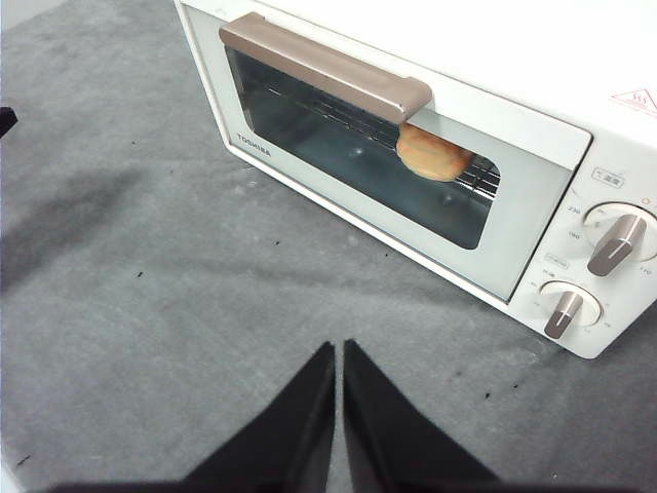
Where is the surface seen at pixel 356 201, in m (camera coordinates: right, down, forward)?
(0.017, -0.036, 0.387)

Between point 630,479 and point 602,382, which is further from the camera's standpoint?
point 602,382

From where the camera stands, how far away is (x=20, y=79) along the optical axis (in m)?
0.587

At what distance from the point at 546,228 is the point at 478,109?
80 mm

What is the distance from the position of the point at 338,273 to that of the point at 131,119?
0.317m

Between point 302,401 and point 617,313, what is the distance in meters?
0.243

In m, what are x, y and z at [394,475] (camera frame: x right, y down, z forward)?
(0.008, 0.033, 0.067)

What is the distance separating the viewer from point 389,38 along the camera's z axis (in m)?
0.243

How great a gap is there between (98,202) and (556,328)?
42.1 centimetres

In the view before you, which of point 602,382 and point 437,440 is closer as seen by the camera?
point 437,440

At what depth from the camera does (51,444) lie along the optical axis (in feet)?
1.083

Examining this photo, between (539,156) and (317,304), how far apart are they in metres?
0.215

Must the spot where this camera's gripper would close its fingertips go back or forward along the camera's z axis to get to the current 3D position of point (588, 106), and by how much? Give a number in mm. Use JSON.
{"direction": "forward", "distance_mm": 78}

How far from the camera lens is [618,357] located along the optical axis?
0.345 meters

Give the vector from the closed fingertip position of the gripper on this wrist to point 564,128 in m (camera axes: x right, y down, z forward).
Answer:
(0.101, -0.082, 0.085)

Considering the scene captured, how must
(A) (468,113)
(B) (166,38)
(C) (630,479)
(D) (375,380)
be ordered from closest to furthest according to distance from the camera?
(D) (375,380)
(A) (468,113)
(C) (630,479)
(B) (166,38)

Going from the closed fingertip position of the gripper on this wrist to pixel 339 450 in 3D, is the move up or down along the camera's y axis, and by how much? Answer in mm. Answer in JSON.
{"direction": "down", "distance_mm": 111}

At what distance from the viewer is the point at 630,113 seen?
7.78 inches

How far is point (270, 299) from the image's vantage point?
38.9 centimetres

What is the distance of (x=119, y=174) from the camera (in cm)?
48.1

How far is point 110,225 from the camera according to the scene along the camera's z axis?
1.454 feet

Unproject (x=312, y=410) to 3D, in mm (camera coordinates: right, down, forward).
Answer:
(-4, 30, 85)

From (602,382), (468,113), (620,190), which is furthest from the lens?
(602,382)

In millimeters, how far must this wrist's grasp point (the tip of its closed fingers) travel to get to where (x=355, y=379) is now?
25

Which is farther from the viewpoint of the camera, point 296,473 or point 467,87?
point 467,87

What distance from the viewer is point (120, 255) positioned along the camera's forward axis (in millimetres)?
422

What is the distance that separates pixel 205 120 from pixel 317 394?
19.11 inches
